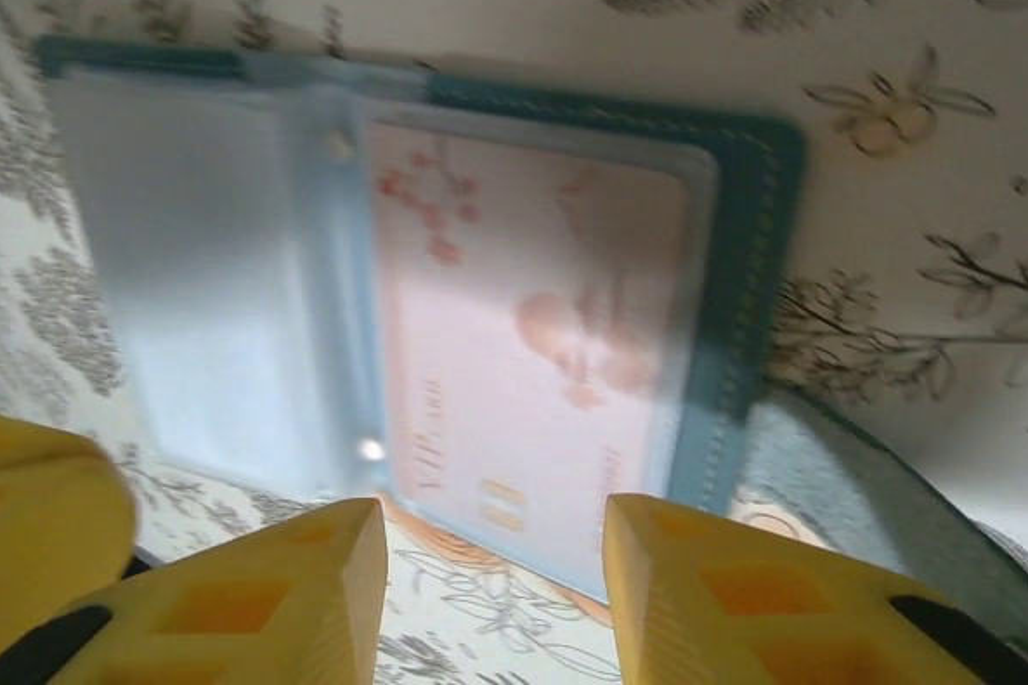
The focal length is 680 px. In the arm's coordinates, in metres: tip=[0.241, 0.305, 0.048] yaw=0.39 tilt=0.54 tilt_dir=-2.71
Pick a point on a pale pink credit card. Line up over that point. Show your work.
Pale pink credit card: at (529, 264)
Going straight down, the gripper lands at: (585, 405)
Error right in the picture ≈ -0.011 m
Error up in the picture ≈ 0.025 m
Picture right, in the arm's axes = (cos(yaw), sin(yaw)) = (cos(0.39), sin(0.39)) = (0.925, 0.380)
Picture up, in the arm's axes = (-sin(yaw), cos(yaw)) = (-0.380, 0.925)
Move = error right × picture right + error up × picture up = -0.011 × (0.925, 0.380) + 0.025 × (-0.380, 0.925) = (-0.020, 0.019) m
Target = tip + move = (0.241, 0.305) + (-0.020, 0.019) = (0.221, 0.324) m
Length of the move = √((-0.020)² + 0.019²) = 0.028 m
Lined up to begin with (within 0.02 m)? 0.028 ≥ 0.02, so no
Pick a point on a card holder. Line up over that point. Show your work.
Card holder: at (479, 302)
Going straight down, the gripper lands at: (585, 405)
Error right in the picture ≈ -0.020 m
Error up in the picture ≈ 0.016 m
Picture right, in the arm's axes = (cos(yaw), sin(yaw)) = (cos(0.39), sin(0.39)) = (0.925, 0.380)
Picture up, in the arm's axes = (-sin(yaw), cos(yaw)) = (-0.380, 0.925)
Move = error right × picture right + error up × picture up = -0.020 × (0.925, 0.380) + 0.016 × (-0.380, 0.925) = (-0.025, 0.007) m
Target = tip + move = (0.241, 0.305) + (-0.025, 0.007) = (0.216, 0.312) m
Length of the move = √((-0.025)² + 0.007²) = 0.026 m
Lined up to begin with (within 0.02 m)? 0.026 ≥ 0.02, so no
